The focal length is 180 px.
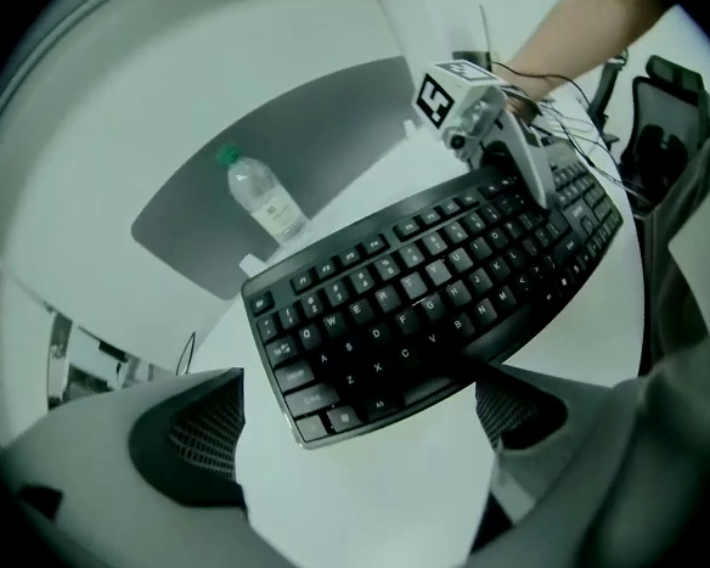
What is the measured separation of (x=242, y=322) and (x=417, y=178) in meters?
0.468

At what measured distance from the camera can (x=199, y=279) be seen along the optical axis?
0.296 metres

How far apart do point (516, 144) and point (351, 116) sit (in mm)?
383

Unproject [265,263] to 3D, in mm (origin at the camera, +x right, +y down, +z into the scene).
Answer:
(-192, -43, 375)

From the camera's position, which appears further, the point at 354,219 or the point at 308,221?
the point at 354,219

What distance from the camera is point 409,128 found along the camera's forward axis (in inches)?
17.74

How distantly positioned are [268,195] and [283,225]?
50mm

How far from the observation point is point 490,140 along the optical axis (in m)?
0.135

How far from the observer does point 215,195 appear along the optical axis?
255 millimetres

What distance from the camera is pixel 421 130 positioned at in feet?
1.590

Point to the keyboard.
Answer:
[439,292]

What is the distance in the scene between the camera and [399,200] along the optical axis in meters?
0.328

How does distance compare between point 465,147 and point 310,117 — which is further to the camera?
point 310,117

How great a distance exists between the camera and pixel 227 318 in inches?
14.41

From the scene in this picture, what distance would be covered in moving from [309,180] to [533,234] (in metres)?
0.395

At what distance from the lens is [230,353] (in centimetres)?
30.7

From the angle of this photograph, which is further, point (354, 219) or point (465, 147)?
point (354, 219)

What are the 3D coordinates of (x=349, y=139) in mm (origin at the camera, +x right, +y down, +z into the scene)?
(-18, -342, 364)
